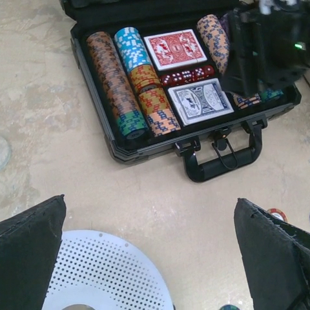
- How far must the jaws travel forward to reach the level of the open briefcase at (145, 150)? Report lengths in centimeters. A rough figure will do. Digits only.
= 16
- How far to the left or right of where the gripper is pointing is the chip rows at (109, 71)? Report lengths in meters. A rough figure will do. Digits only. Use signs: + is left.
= +0.07
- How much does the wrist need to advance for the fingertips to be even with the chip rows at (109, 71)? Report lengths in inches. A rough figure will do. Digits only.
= 11
